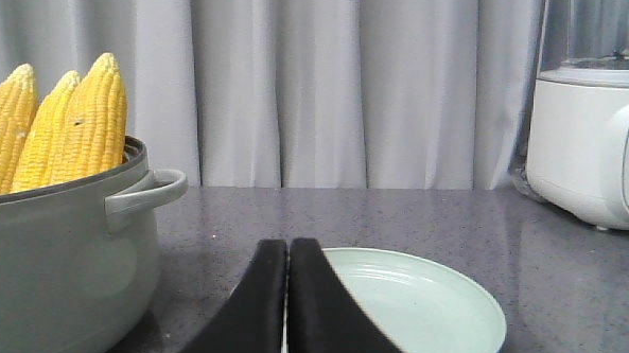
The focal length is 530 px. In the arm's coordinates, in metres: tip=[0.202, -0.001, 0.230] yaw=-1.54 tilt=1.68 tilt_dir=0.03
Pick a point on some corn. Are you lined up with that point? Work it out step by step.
Corn: at (57, 126)
Going straight down, the gripper lands: below the image
Error right in the image ≈ -0.182 m
Error up in the image ≈ 0.311 m
Image right, in the arm's axes = (cos(yaw), sin(yaw)) = (cos(-1.54), sin(-1.54)) = (0.031, -1.000)
Image up, in the arm's axes = (-sin(yaw), cos(yaw)) = (1.000, 0.031)
Move = error right × image right + error up × image up = -0.182 × (0.031, -1.000) + 0.311 × (1.000, 0.031) = (0.305, 0.192) m
Goal = tip + move = (0.202, -0.001) + (0.305, 0.192) = (0.507, 0.191) m
Distance to move = √(0.305² + 0.192²) = 0.360 m
Lined up (within 0.02 m)? 0.360 ≥ 0.02, so no
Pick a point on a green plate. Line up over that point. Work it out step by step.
Green plate: at (429, 312)
Going straight down, the gripper lands: below the image
Error right in the image ≈ 0.107 m
Error up in the image ≈ 0.245 m
Image right, in the arm's axes = (cos(yaw), sin(yaw)) = (cos(-1.54), sin(-1.54)) = (0.031, -1.000)
Image up, in the arm's axes = (-sin(yaw), cos(yaw)) = (1.000, 0.031)
Move = error right × image right + error up × image up = 0.107 × (0.031, -1.000) + 0.245 × (1.000, 0.031) = (0.248, -0.099) m
Goal = tip + move = (0.202, -0.001) + (0.248, -0.099) = (0.450, -0.100) m
Distance to move = √(0.248² + (-0.099)²) = 0.267 m
Lined up already (within 0.02 m)? 0.267 ≥ 0.02, so no
